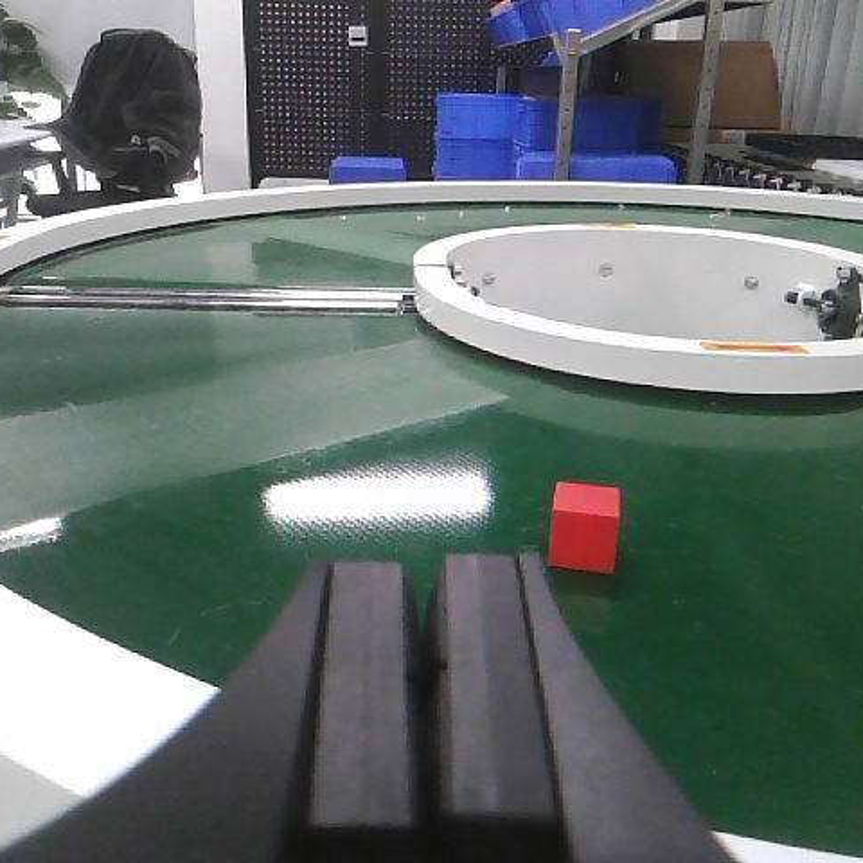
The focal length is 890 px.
Question: What's the actual width across the red block, in centimeters? Tell me briefly.
Answer: A gripper closing on the red block needs an opening of about 3.6 centimeters.

Question: How far does the camera sit from the red block, in centimeters? Tell me briefly.
Answer: The camera sees the red block at a depth of 46.8 centimeters.

Question: Estimate the camera's range to the green counter. I need it in centimeters. Tell me briefly.
Answer: Measured from the camera, the green counter is 46.1 centimeters away.

